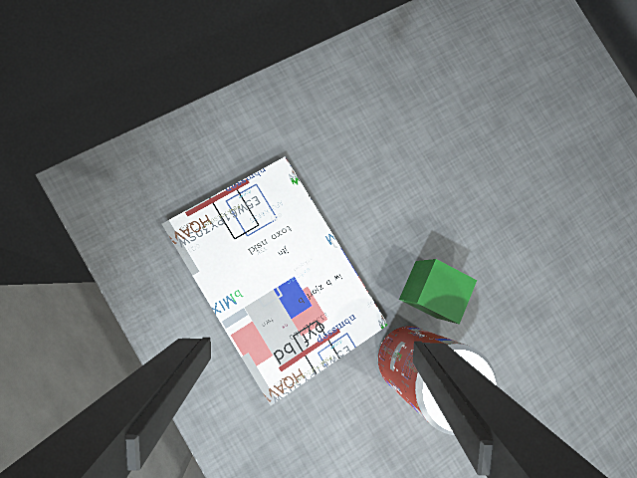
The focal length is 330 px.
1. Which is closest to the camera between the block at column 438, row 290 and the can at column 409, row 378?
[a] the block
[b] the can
b
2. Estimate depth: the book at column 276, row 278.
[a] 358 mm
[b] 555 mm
a
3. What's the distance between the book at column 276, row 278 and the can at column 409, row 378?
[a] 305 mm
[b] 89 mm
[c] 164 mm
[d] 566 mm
c
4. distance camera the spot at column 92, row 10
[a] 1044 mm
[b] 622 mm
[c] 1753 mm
a
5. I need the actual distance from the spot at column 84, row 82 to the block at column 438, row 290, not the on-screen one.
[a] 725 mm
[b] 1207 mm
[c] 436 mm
b
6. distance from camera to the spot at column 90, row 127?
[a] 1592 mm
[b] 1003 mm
b
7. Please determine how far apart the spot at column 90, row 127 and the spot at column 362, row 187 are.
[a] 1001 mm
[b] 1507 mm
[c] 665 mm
a
